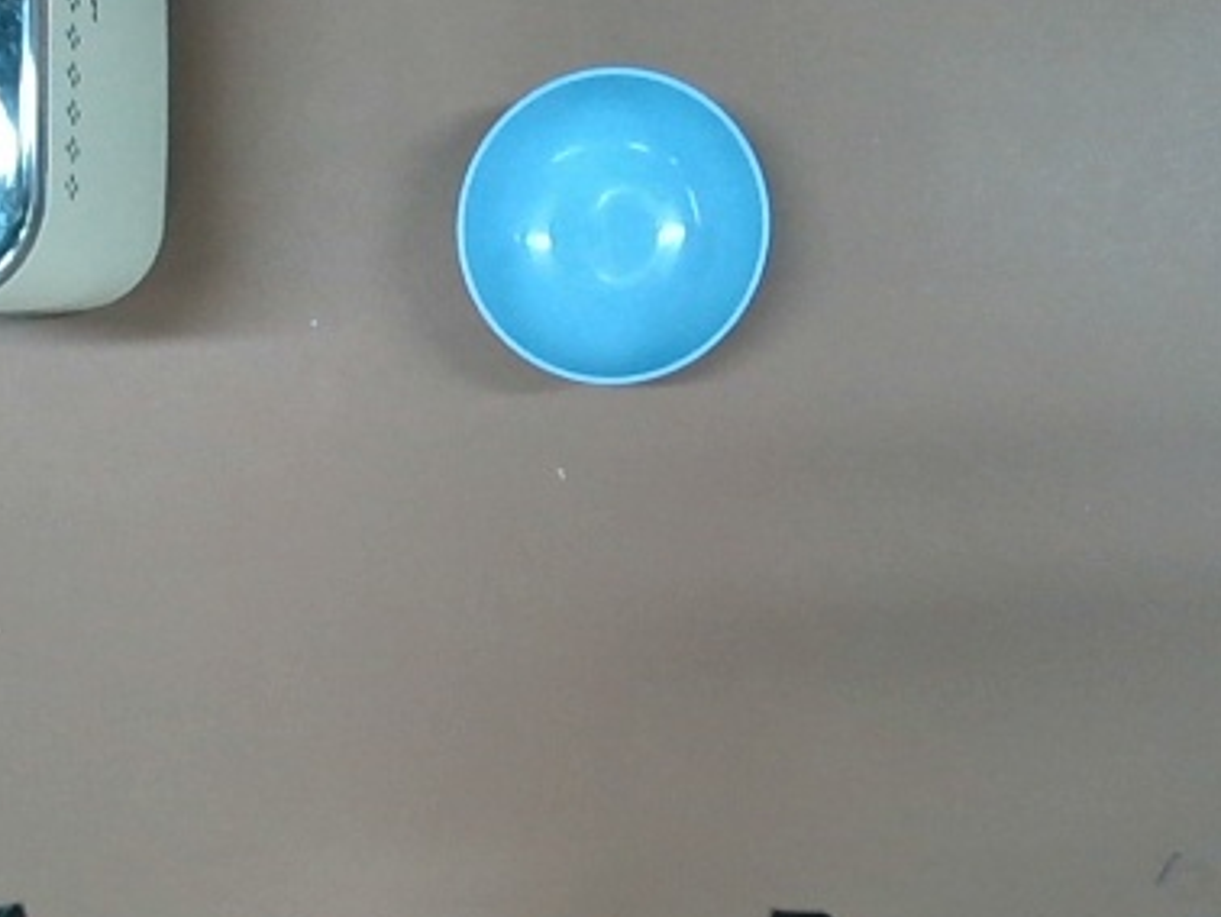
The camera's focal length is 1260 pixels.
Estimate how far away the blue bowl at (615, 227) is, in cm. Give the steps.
Real size ≈ 13.7 cm
Edges: (613, 69), (613, 382)
Size in pixels = 382 - 69 = 313 px
Distance = focal length · real size / size in pixels = 1260 · 13.7 / 313 = 55.2 cm
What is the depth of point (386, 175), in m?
0.595
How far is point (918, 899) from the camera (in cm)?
64.0
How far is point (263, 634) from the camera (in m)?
0.630
